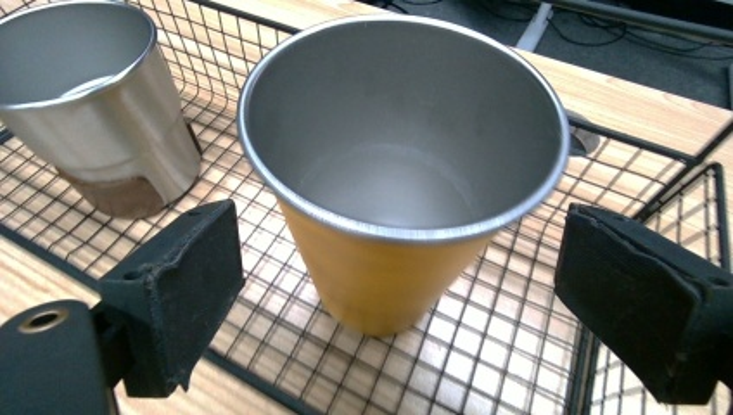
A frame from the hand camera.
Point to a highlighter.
not in the image
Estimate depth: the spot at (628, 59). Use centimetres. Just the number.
141.0
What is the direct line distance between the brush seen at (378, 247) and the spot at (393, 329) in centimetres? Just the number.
not in view
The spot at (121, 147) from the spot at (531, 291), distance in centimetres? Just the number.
20.9
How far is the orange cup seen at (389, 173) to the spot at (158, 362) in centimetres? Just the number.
11.2
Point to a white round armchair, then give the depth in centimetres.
not found
